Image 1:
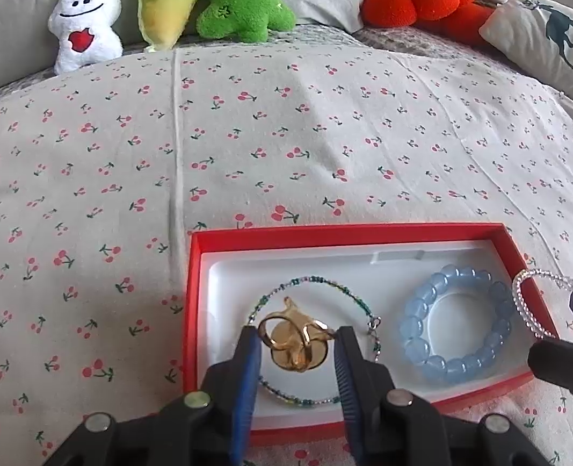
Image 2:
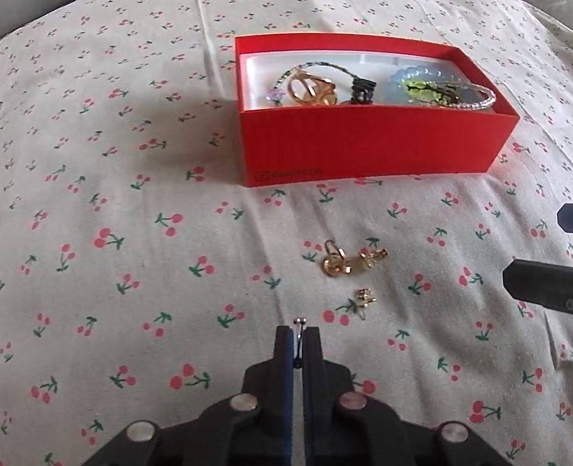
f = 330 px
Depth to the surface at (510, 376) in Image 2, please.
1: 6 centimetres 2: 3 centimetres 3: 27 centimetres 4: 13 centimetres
4

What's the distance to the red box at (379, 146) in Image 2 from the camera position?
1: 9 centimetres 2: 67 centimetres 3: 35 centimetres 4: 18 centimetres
4

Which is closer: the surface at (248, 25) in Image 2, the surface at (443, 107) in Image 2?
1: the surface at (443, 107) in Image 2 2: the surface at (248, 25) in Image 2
1

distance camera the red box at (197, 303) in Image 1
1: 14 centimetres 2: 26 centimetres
1

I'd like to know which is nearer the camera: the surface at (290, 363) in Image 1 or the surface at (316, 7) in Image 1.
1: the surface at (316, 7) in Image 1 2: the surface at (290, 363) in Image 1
2

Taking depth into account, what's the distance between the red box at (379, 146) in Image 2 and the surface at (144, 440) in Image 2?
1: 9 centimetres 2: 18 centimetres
2

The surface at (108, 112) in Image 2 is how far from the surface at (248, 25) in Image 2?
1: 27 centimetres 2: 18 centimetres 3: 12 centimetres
2

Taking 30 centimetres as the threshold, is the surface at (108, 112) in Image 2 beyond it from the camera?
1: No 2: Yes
1

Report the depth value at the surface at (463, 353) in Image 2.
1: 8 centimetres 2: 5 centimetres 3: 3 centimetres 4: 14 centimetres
4

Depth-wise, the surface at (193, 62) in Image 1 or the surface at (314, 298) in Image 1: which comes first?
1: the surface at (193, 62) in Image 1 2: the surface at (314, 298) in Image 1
2

